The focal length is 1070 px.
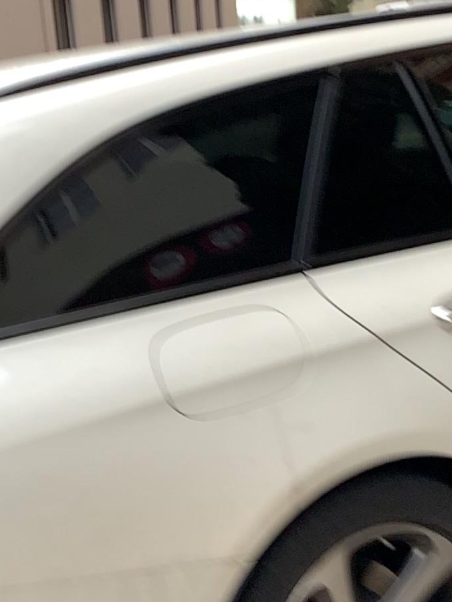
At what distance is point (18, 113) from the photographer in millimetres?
1794

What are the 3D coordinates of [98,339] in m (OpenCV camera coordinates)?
(-0.20, 0.06, 1.70)

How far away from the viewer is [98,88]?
188 cm

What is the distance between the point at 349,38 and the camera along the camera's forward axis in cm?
211

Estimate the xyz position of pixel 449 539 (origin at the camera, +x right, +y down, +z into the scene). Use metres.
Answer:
(0.41, 0.44, 1.99)

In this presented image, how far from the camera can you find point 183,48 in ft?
6.33

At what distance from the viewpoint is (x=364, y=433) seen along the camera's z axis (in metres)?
1.82

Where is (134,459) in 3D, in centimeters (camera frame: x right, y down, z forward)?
(-14, 24, 165)

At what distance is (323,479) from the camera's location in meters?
1.79

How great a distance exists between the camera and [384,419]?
184 cm

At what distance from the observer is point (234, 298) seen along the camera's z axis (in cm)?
181

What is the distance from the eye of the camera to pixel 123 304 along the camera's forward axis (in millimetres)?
1753
